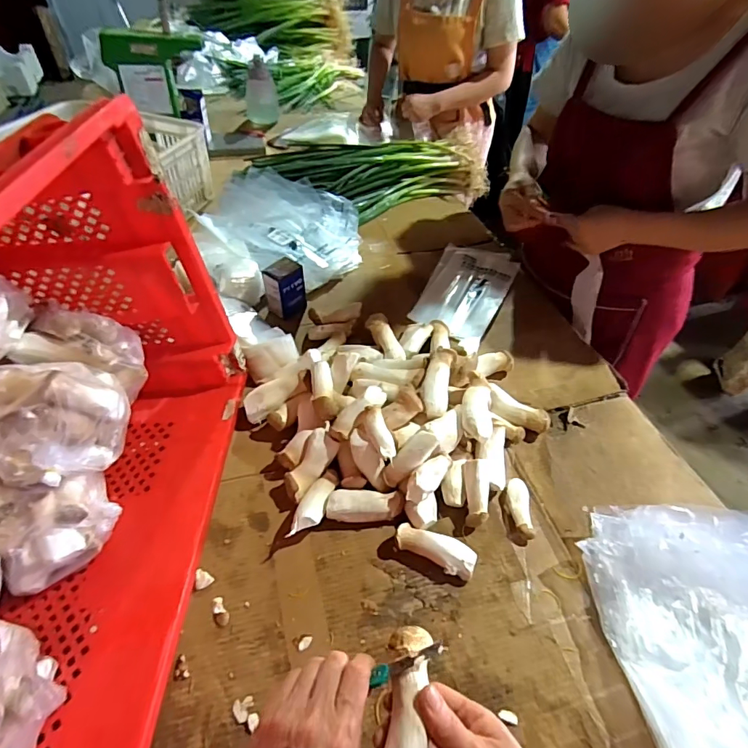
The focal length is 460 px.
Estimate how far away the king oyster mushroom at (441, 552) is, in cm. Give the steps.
Edge pixels: (397, 527), (474, 568)
Physical size ≈ 10.9 cm
Apparent size = √((474 - 397)² + (568 - 527)²) = 87 px
Distance = focal length × physical size / apparent size = 460 × 10.9 / 87 = 57.6 cm
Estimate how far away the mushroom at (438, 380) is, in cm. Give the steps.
Edge pixels: (442, 348), (430, 419)
Physical size ≈ 10.8 cm
Apparent size = √((442 - 430)² + (419 - 348)²) = 72 px
Distance = focal length × physical size / apparent size = 460 × 10.8 / 72 = 69.0 cm
